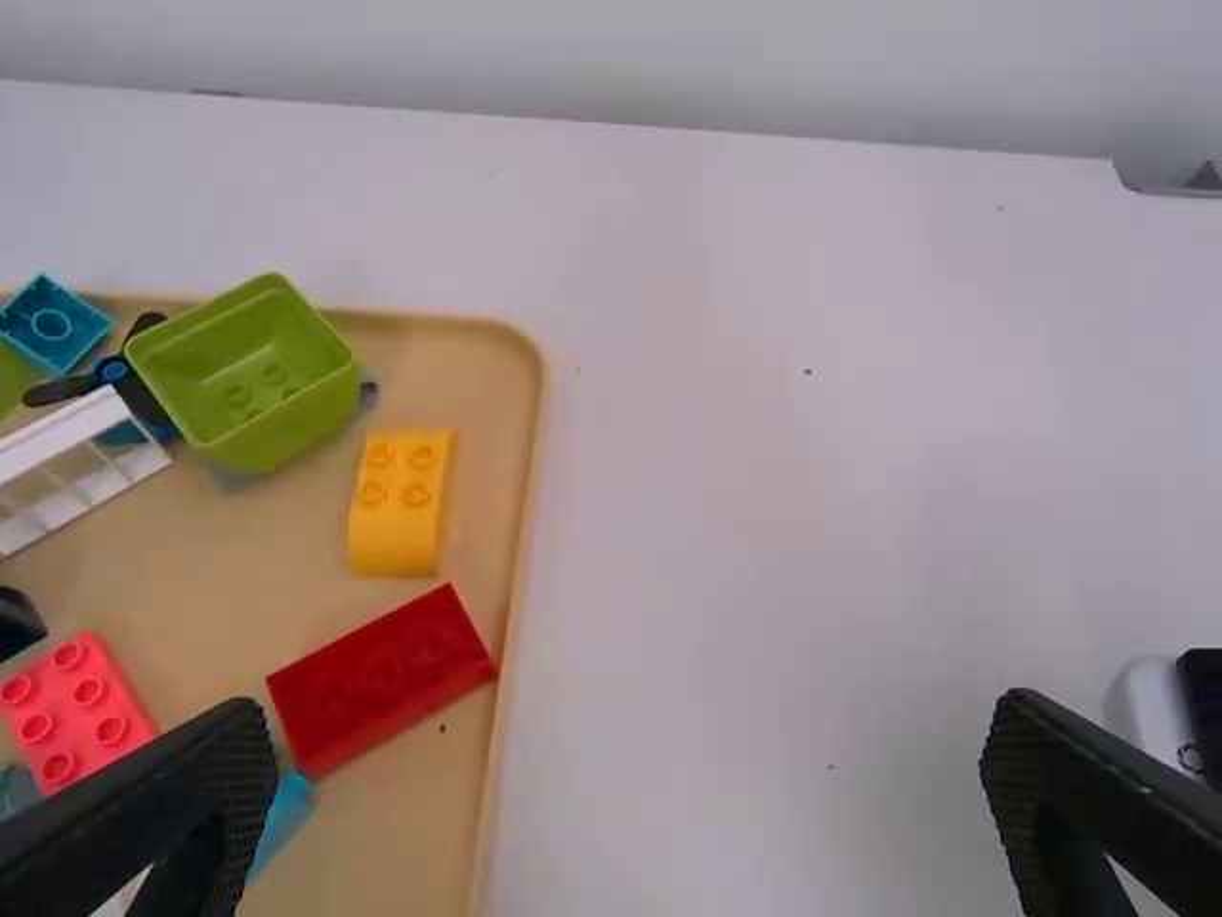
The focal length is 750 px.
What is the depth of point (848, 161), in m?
0.43
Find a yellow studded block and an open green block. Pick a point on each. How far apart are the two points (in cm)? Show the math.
Yellow studded block: pixel (400, 505), depth ≈ 27.3 cm
Open green block: pixel (247, 371), depth ≈ 30.0 cm
Offset in the image plane ≈ 8.8 cm
Depth offset = 30.0 − 27.3 = 2.7 cm
Distance = √(offset in the image plane² + depth offset²) = √(8.8² + 2.7²) = 9.2 cm
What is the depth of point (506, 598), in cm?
27.8
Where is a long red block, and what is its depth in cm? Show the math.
Pixel: (384, 681)
Opposite edges: (285, 731), (476, 630)
Apparent size = √((476 − 285)² + (731 − 630)²) = 216 px
Real size ≈ 6.4 cm
Depth = focal length × real size ÷ apparent size = 750 × 6.4 ÷ 216 = 22.2 cm
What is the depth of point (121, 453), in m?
0.29
